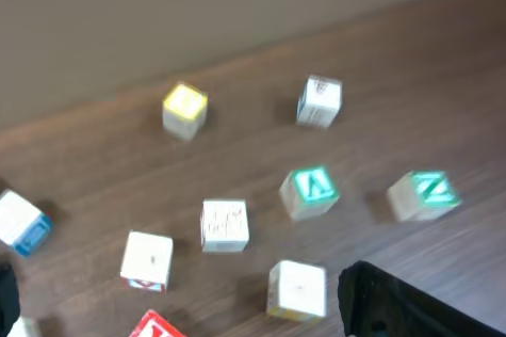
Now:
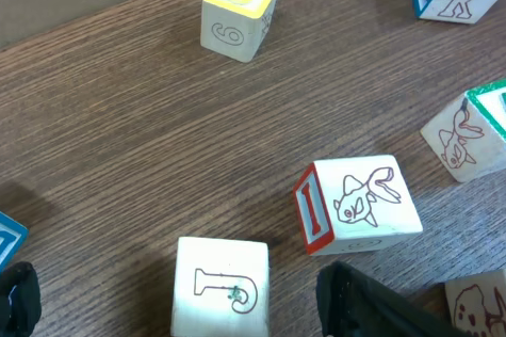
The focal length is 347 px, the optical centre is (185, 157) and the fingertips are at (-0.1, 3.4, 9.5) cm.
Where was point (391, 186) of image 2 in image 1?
[238, 217]
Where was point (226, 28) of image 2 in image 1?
[176, 120]
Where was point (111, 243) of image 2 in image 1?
[97, 237]
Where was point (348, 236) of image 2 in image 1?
[211, 239]
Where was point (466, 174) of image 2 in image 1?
[293, 215]
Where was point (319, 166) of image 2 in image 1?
[205, 203]
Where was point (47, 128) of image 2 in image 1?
[67, 170]
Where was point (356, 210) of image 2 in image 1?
[218, 227]
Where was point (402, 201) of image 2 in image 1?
[241, 224]
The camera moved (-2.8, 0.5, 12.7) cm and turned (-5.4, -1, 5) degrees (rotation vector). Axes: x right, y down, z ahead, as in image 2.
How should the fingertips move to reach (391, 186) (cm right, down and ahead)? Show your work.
In image 1: (238, 217)
Lens distortion: small
With the camera's turn undone = (238, 217) rotated by (5.4, 1, -5) degrees = (247, 179)
Disparity in x = 247 - 391 = -144 px
Pixels from centre = 247 - 185 = 62 px
Depth = (focal length · move right - pixels from centre · move ahead) / disparity = (347 · (-2.8) - 62 · 12.7) / (-144) = (-971.6 - 787.4) / (-144) = -1759 / (-144) = 12.2 cm
Right of the camera = (x - centre x) · depth / focal length = (391 - 185) · 12.2 / 347 = 7.2 cm
Down from the camera = (y - centre y) · depth / focal length = (186 - 157) · 12.2 / 347 = 1.0 cm
Offset = (right, down, depth) - fingertips = (7.2, 1.0, 12.2) - (-0.1, 3.4, 9.5) = (7.3, -2.4, 2.7) cm
Between the fingers? no
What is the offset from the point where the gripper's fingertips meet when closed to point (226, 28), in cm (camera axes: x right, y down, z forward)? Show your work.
In image 1: (176, 120)
Lens distortion: small
With the camera's turn undone = (176, 120) rotated by (5.4, 1, -5) degrees = (177, 87)
Disparity in y = 87 - 28 = 59 px
Pixels from centre = 87 - 157 = -70 px
Depth = (focal length · move down - pixels from centre · move ahead) / disparity = (347 · 0.5 - (-70) · 12.7) / 59 = (173.5 - (-889)) / 59 = 1062.5 / 59 = 18.0 cm
Right of the camera = (x - centre x) · depth / focal length = (226 - 185) · 18.0 / 347 = 2.1 cm
Down from the camera = (y - centre y) · depth / focal length = (28 - 157) · 18.0 / 347 = -6.7 cm
Offset = (right, down, depth) - fingertips = (2.1, -6.7, 18.0) - (-0.1, 3.4, 9.5) = (2.2, -10.1, 8.5) cm
Between the fingers? no
